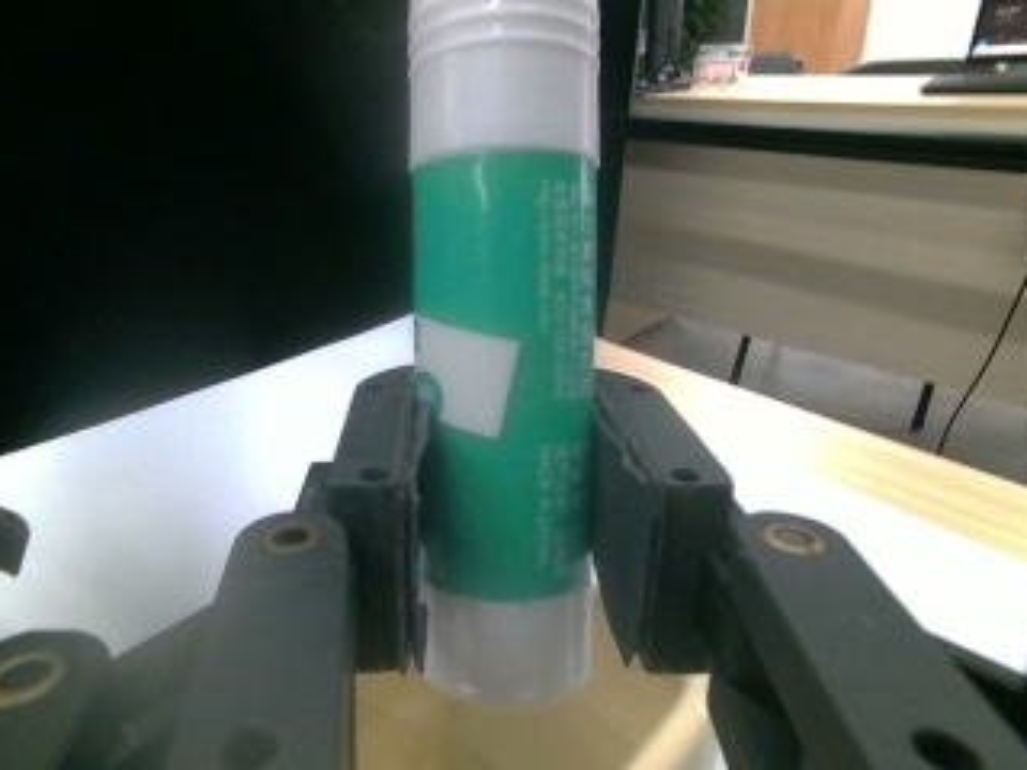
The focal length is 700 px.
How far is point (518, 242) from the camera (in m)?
0.087
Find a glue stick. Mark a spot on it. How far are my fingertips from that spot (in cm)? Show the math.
Where the fingertips would meet: at (496, 424), depth ≈ 11.2 cm
Glue stick: at (502, 52), depth ≈ 8.4 cm
Forward = object depth - fingertip depth = 8.4 - 11.2 = -2.8 cm
Right of the fingertips ≈ -0.2 cm
Down from the fingertips ≈ -4.7 cm
Total distance = sqrt(forward^2 + right^2 + down^2) = sqrt((-2.8)^2 + (-0.2)^2 + (-4.7)^2) = 5.5 cm
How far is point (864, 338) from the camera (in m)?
1.376
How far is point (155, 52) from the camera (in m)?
0.724
